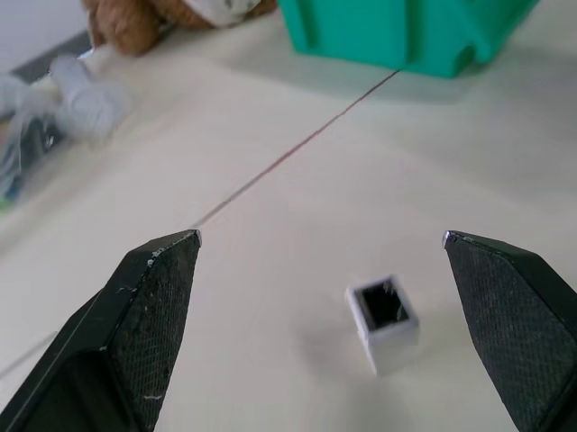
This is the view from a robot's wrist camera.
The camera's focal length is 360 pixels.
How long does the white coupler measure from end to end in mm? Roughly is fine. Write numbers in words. Twenty-nine millimetres
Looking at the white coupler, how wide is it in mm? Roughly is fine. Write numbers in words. Twenty millimetres
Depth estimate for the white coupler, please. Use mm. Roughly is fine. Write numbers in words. One hundred twenty-five millimetres
